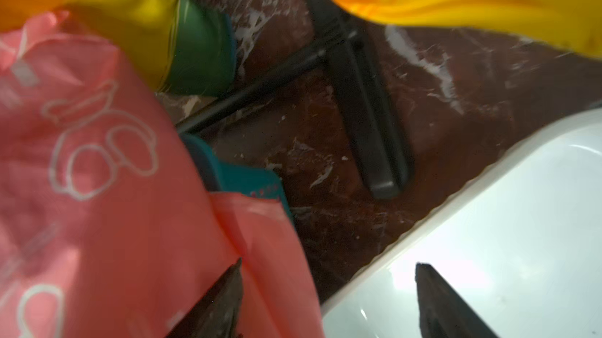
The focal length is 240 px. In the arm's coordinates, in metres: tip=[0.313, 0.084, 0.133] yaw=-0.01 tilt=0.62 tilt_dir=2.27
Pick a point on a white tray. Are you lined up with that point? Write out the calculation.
White tray: pixel (551, 225)
Going straight down, the gripper lands at: (390, 201)
Offset right in the image ≈ 0.104 m
Offset up in the image ≈ -0.003 m
Image right, in the arm's axes = (cos(yaw), sin(yaw)) = (cos(-0.01), sin(-0.01)) = (1.000, -0.010)
Image up, in the arm's axes = (-sin(yaw), cos(yaw)) = (0.010, 1.000)
Move = offset right · image right + offset up · image up = 0.104 · (1.000, -0.010) + (-0.003) · (0.010, 1.000) = (0.104, -0.004) m
Goal = tip + move = (0.313, 0.084) + (0.104, -0.004) = (0.417, 0.080) m
Length of the move = √(0.104² + (-0.004)²) = 0.104 m
Lined up (within 0.02 m)? 0.104 ≥ 0.02, so no
